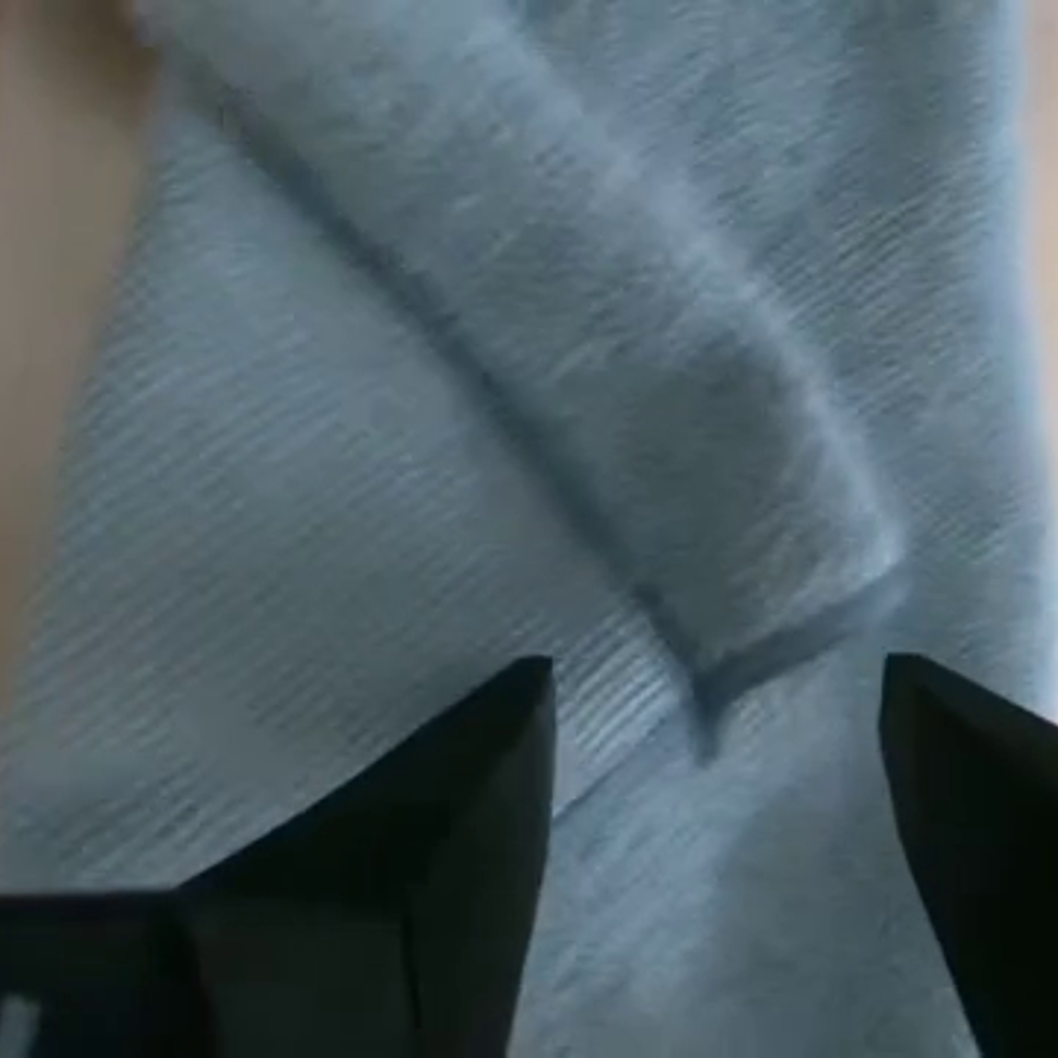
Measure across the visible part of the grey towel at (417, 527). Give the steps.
Physical size ≈ 14.7 cm
Edges: (60, 527), (1050, 527)
Size in pixels = 1050 − 60 = 990 px
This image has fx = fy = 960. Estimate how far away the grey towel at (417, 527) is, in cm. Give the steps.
Depth = focal length × physical size / size in pixels = 960 × 14.7 / 990 = 14.3 cm
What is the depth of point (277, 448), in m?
0.119
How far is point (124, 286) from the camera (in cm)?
11.3
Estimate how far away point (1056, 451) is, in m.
0.179
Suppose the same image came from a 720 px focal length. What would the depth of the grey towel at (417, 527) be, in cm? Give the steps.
Depth = focal length × physical size / size in pixels = 720 × 14.7 / 990 = 10.7 cm
